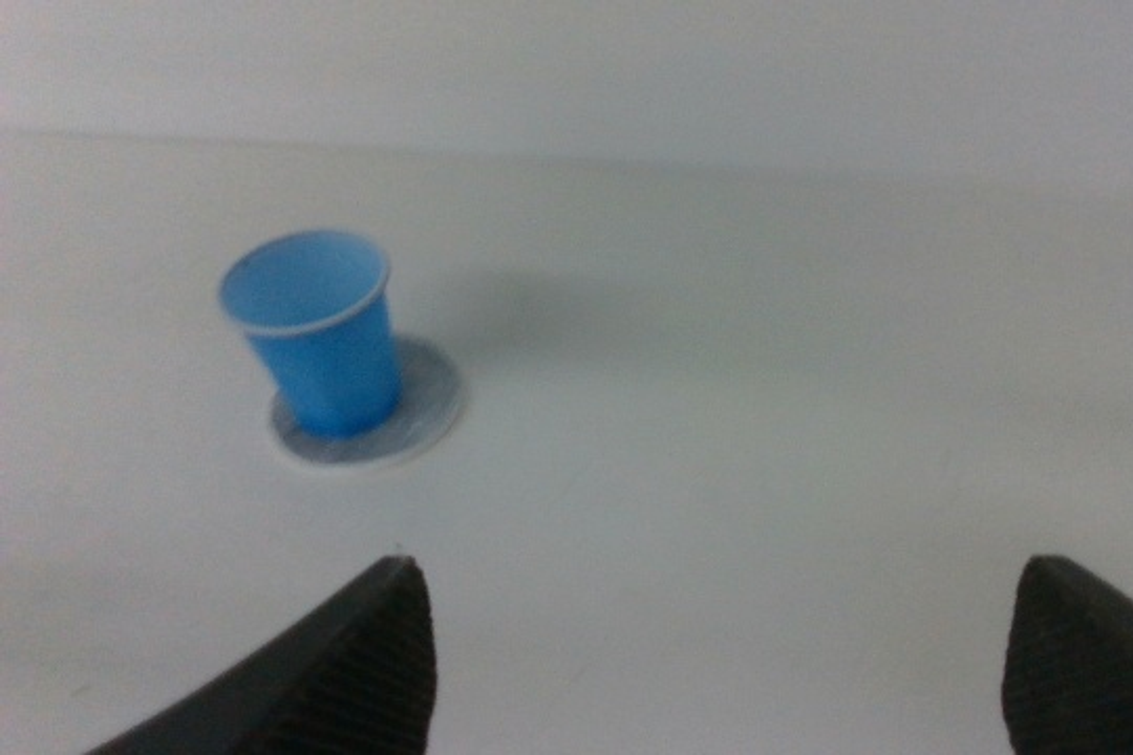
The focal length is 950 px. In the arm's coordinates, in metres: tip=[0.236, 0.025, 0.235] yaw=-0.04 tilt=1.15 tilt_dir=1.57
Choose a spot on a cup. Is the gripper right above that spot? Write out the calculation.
Cup: pixel (322, 330)
Spot straight below the gripper: below the image
Offset right in the image ≈ -0.158 m
Offset up in the image ≈ 0.225 m
Image right, in the arm's axes = (cos(yaw), sin(yaw)) = (cos(-0.04), sin(-0.04)) = (0.999, -0.040)
Image up, in the arm's axes = (-sin(yaw), cos(yaw)) = (0.040, 0.999)
Move = offset right × image right + offset up × image up = -0.158 × (0.999, -0.040) + 0.225 × (0.040, 0.999) = (-0.149, 0.231) m
New position = tip + move = (0.236, 0.025) + (-0.149, 0.231) = (0.087, 0.256) m
Length of the move = √((-0.149)² + 0.231²) = 0.275 m
Lined up (within 0.02 m)? 0.275 ≥ 0.02, so no
